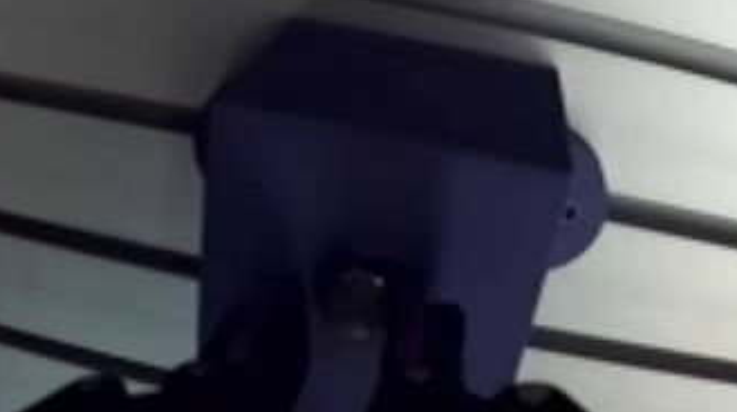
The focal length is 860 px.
1. camera to the point at 603,330 distance pls
In millimetres, please.
262 millimetres
2. Checking: how far is the point at 433,99 from the point at 308,289, in millimetres?
49 millimetres
3. Is the point at 189,263 more remote from the camera than the point at 399,240?
yes
